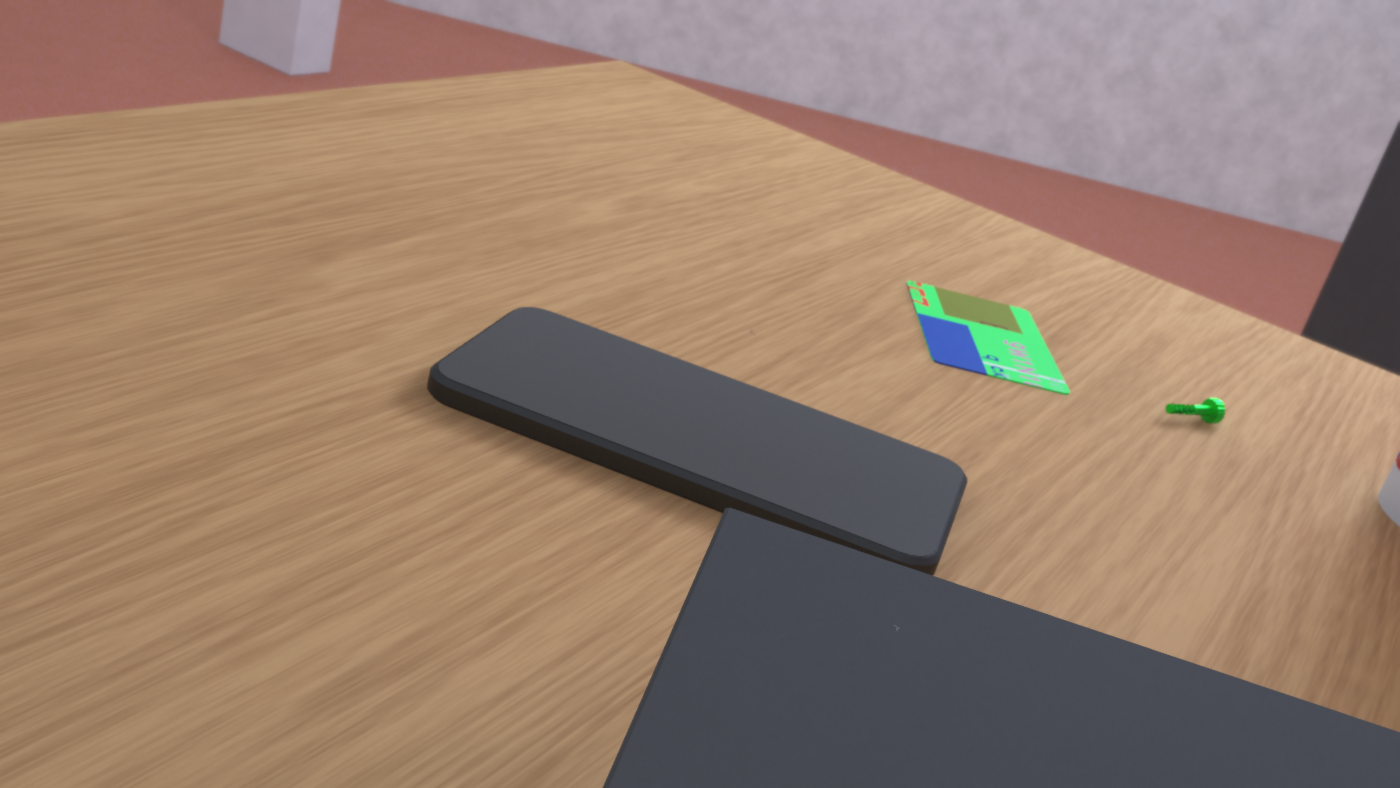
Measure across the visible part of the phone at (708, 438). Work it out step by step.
True size ≈ 15.1 cm
Endpoints: (459, 346), (950, 528)
Size in pixels = √((950 − 459)² + (528 − 346)²) = 524 px
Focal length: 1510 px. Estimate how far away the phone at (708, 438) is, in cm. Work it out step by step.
Depth = focal length × true size / size in pixels = 1510 × 15.1 / 524 = 43.5 cm
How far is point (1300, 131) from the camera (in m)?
3.915
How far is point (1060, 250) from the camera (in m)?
0.740
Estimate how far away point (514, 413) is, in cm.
41.8
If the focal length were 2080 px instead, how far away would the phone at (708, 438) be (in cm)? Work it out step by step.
Depth = focal length × true size / size in pixels = 2080 × 15.1 / 524 = 59.9 cm
